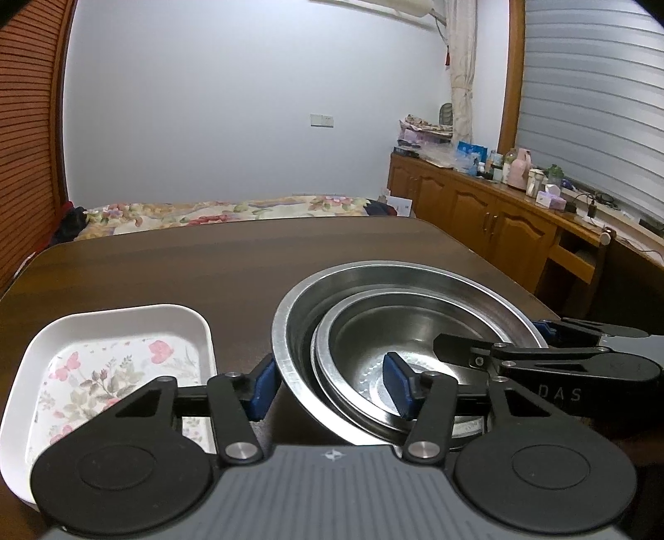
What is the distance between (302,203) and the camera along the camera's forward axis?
1397mm

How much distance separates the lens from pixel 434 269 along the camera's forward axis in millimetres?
223

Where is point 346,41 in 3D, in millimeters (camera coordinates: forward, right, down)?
(1616, 73, -1692)

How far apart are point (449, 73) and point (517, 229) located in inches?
62.42

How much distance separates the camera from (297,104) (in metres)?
1.778

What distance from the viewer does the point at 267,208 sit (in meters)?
1.313

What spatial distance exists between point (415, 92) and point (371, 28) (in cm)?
60.3

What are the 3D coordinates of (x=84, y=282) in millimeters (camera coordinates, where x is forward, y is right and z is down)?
(259, -280, -8)

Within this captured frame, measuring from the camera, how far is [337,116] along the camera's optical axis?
1.899 m

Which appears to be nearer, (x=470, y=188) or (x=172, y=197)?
(x=470, y=188)

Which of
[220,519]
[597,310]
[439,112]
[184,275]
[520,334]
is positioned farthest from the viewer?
[439,112]

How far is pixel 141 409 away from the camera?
76mm

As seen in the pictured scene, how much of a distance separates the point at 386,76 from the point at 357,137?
530 mm

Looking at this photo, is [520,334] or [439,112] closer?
[520,334]

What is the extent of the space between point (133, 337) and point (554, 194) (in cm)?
153.6

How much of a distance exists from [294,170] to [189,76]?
3.269 feet

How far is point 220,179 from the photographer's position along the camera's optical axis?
1.866 meters

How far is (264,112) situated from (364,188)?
3.050 ft

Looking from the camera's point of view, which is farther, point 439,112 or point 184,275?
point 439,112

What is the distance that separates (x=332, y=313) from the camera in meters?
0.182

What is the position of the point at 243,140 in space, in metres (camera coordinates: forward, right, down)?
(1.789, -0.604, -0.967)

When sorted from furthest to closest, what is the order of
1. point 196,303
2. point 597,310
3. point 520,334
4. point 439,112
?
point 439,112, point 597,310, point 196,303, point 520,334

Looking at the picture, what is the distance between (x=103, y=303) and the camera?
0.235m
